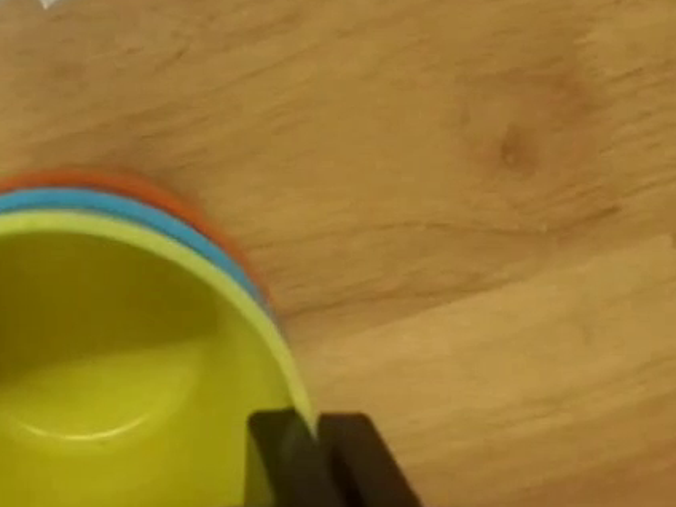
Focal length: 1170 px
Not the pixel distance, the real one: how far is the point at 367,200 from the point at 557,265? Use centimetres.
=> My estimate is 5.2cm.
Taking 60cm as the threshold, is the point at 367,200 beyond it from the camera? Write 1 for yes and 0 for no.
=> 0
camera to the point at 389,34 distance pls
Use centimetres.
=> About 29.8cm from the camera.
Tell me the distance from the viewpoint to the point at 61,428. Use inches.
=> The point at 61,428 sits about 10.0in away.
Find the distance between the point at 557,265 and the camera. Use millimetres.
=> I'd estimate 315mm.
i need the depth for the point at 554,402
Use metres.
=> About 0.319m from the camera.
